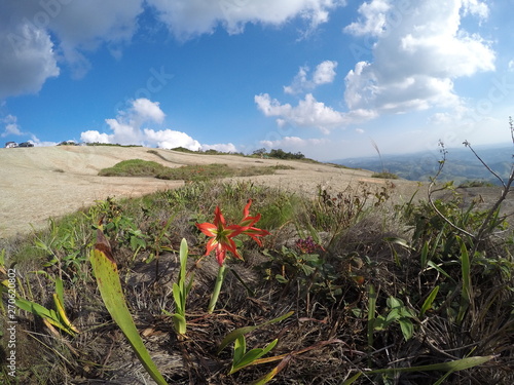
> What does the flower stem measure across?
15 millimetres
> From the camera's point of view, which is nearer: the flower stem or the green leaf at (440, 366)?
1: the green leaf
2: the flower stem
1: the green leaf
